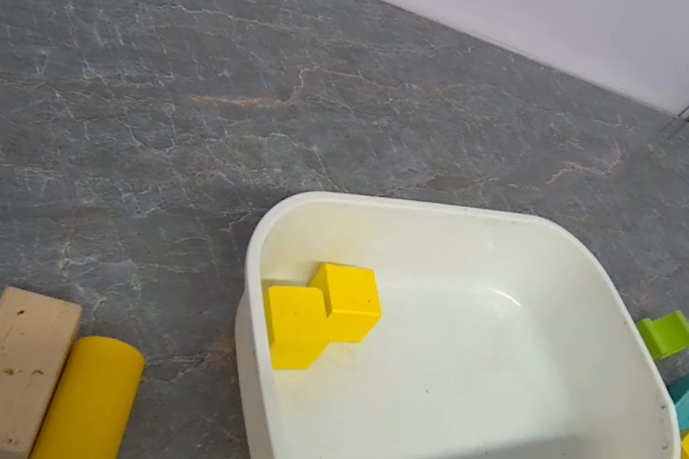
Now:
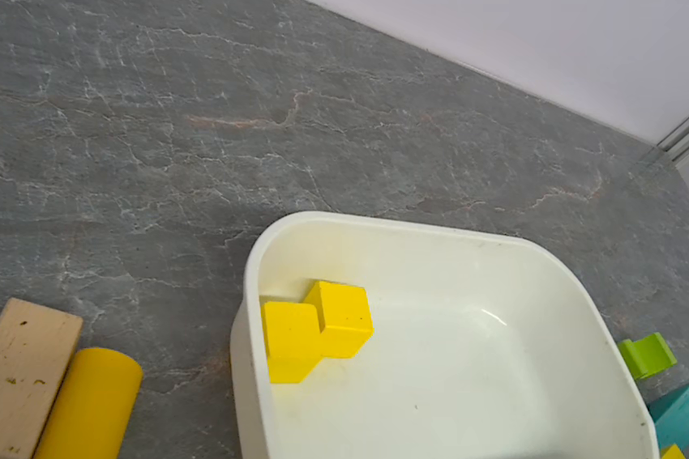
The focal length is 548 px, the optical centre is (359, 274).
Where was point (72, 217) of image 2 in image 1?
[72, 202]
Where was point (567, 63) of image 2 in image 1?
[584, 32]
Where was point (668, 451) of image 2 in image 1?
out of view
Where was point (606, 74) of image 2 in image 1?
[625, 42]
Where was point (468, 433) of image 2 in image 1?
[481, 417]
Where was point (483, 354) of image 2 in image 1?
[497, 336]
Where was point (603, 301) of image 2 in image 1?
[622, 279]
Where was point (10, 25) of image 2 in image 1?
[6, 5]
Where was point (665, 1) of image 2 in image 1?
out of view
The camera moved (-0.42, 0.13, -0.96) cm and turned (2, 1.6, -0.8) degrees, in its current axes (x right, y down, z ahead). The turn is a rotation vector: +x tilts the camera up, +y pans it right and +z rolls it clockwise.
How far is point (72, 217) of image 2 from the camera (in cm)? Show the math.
Match in image 1: (72, 202)
Lens distortion: small
With the camera's turn undone = (72, 202) rotated by (-2, -1.6, 0.8) degrees = (54, 216)
Parallax in x = 54 - 72 = -18 px
Pixels from centre = 54 - 359 = -305 px
Depth = (focal length * move right - pixels from centre * move ahead) / parallax = (548 * (-0.42) - (-305) * (-0.96)) / (-18) = (-230.16 - 292.8) / (-18) = -522.96 / (-18) = 29.1 cm
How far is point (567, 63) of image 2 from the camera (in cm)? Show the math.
Match in image 1: (584, 32)
Lens distortion: small, but non-square pixels can throw off triangulation
Estimated depth: about 68.9 cm
